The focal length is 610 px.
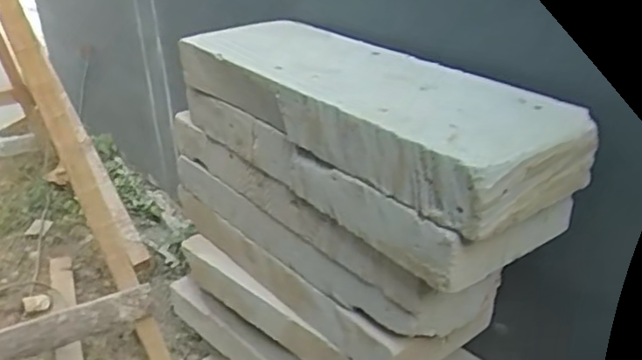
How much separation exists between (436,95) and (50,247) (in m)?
1.435

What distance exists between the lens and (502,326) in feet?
2.858

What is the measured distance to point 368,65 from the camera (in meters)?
0.781

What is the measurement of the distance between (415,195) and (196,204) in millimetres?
603

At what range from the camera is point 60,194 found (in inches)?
76.57

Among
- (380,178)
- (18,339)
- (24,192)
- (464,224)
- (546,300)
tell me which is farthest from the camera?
(24,192)

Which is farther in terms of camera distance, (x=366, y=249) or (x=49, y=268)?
(x=49, y=268)

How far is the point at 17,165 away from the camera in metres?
2.204

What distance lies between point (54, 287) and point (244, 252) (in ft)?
2.655

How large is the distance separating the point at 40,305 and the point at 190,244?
2.026ft

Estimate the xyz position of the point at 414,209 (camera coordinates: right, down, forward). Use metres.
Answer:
(0.092, 0.029, 0.603)

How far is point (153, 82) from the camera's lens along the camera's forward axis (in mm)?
1608

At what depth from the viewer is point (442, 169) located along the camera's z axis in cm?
54.9

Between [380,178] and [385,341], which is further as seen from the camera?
[385,341]

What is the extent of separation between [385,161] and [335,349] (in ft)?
1.152

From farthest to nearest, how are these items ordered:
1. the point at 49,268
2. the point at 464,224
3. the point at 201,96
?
the point at 49,268 → the point at 201,96 → the point at 464,224

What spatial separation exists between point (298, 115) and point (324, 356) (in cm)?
37.0

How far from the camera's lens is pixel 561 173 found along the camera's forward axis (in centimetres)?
57.9

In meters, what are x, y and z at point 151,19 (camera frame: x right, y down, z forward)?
(-0.420, -0.399, 1.512)

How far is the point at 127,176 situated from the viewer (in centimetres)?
191.4

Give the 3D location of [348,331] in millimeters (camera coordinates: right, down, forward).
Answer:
(37, 203, 814)

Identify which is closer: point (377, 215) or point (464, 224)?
point (464, 224)

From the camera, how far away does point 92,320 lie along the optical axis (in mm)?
1089
